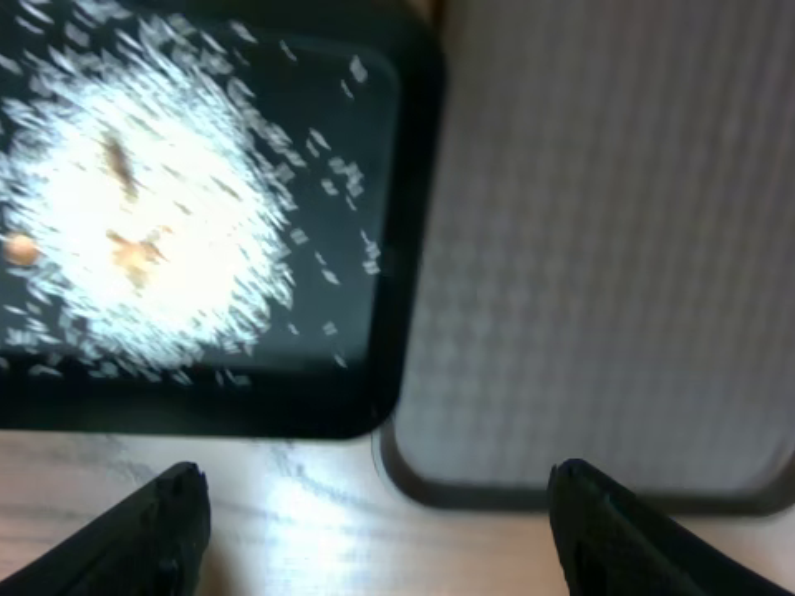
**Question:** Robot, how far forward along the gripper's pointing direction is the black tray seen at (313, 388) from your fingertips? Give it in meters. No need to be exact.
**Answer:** 0.16 m.

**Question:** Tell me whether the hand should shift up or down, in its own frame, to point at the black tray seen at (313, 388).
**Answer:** Down.

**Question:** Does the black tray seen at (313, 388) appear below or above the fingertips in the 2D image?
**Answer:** Above.

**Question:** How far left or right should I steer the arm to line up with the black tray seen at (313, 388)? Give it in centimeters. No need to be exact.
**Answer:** Left: 3 cm.

